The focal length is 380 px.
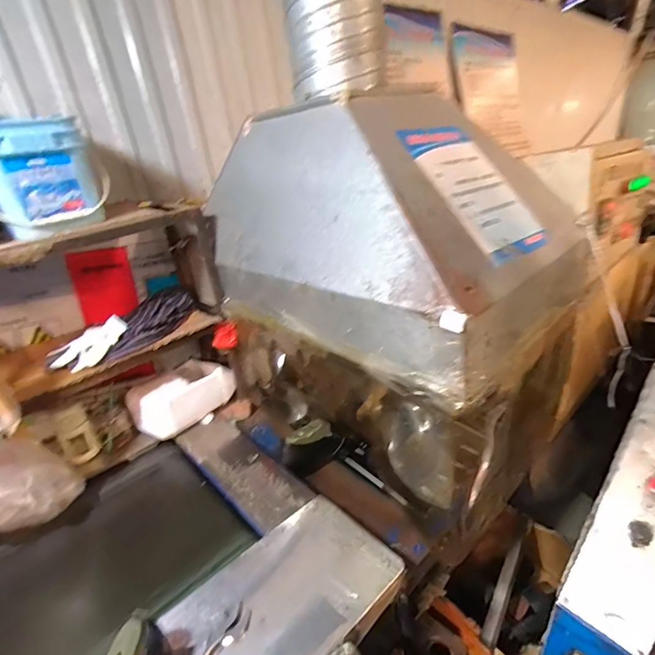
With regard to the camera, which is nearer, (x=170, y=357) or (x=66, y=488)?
(x=66, y=488)

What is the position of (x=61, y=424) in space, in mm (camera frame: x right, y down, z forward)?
(-653, 238, 945)

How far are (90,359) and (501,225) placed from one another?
91.5 cm

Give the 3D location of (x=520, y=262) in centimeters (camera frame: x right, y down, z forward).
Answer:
(31.3, -10.5, 62.5)

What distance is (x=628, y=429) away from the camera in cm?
76.5

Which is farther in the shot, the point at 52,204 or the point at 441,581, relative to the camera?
the point at 441,581

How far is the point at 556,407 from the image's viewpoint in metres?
1.003

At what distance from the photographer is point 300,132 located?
0.751 meters

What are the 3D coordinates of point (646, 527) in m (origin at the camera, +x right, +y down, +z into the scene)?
(0.556, 0.349, 0.670)

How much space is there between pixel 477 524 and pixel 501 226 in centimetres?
63.3

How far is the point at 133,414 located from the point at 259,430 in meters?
0.344

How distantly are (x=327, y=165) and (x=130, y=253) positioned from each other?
2.218 ft

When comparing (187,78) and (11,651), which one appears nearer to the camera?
(11,651)

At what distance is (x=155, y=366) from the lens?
1.251 m

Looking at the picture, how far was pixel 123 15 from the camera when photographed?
1027mm

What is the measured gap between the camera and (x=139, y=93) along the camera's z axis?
105.6 centimetres

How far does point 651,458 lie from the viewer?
0.703 meters

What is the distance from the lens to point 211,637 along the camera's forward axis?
1.861ft

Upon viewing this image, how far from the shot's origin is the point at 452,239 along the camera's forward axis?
0.604 meters

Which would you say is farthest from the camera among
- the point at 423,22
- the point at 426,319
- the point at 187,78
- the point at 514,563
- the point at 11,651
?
the point at 423,22

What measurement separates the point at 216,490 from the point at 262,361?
398 millimetres

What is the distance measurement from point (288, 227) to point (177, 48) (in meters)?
0.728

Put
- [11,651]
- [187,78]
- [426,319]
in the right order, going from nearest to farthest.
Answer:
[426,319], [11,651], [187,78]
